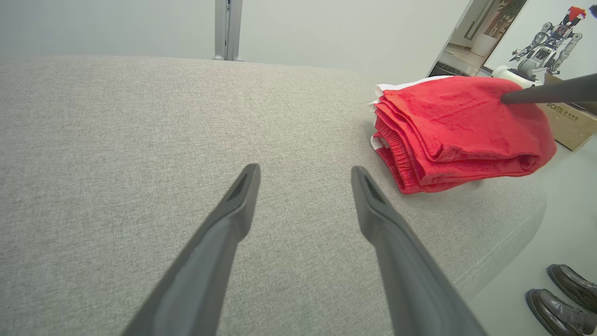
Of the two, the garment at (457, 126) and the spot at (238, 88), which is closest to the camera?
The garment at (457, 126)

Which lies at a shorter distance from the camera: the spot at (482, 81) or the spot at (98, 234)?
The spot at (98, 234)

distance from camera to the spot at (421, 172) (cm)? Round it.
23 centimeters

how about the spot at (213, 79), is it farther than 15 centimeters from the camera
Yes

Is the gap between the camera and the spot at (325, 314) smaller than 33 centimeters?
Yes

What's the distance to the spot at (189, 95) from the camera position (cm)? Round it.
29 centimeters

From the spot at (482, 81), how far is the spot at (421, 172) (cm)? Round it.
14 centimeters

